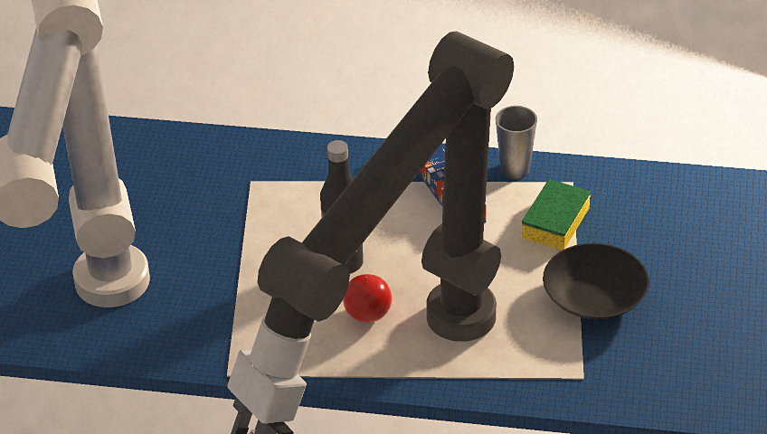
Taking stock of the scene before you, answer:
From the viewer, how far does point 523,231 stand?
122.38 inches

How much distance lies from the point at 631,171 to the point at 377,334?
21.22 inches

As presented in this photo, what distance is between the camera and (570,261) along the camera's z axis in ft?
10.02

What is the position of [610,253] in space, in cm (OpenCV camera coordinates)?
(34.4, 5.5, 305.4)

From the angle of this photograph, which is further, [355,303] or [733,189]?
[733,189]

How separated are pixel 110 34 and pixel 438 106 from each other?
201.5 centimetres

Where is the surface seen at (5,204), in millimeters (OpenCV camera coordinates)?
(-492, -16, 2632)

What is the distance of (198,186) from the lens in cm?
323.3

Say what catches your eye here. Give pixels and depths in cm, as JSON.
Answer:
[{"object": "bowl", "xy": [595, 280], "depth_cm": 304.4}]

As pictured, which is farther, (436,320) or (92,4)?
(436,320)

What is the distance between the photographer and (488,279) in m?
2.92

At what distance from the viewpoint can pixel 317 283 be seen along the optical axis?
2480 mm

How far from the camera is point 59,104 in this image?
8.779 ft

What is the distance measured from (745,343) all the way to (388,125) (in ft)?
4.78

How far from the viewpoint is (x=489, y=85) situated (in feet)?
8.75

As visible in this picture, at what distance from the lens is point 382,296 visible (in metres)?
2.96

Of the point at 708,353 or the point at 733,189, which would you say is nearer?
the point at 708,353

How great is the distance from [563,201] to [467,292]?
29.3 cm
